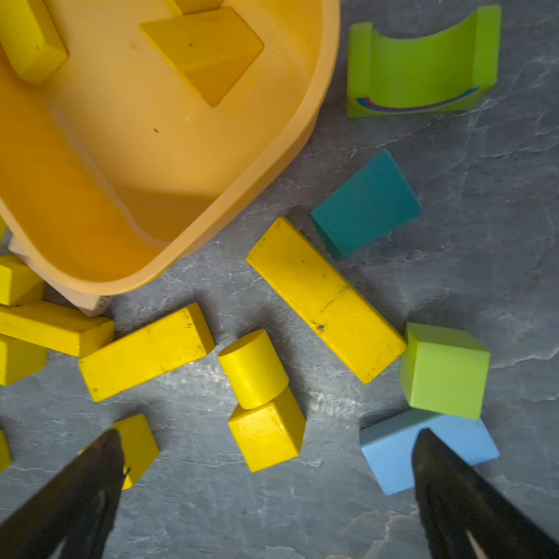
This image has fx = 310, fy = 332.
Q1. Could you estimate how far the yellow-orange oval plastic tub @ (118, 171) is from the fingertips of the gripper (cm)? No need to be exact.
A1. approx. 18 centimeters

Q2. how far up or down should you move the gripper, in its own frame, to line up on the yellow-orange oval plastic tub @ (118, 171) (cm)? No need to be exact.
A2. up 5 centimeters

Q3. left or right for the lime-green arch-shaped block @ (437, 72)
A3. right

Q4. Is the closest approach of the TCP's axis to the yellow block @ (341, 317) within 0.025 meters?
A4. no

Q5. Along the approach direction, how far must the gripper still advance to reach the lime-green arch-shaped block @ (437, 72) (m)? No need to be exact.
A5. approx. 0.10 meters

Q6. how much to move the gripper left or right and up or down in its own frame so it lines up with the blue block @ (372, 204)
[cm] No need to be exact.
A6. right 5 centimeters and up 5 centimeters

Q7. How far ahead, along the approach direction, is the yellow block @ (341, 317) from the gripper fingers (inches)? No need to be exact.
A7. approx. 3 inches

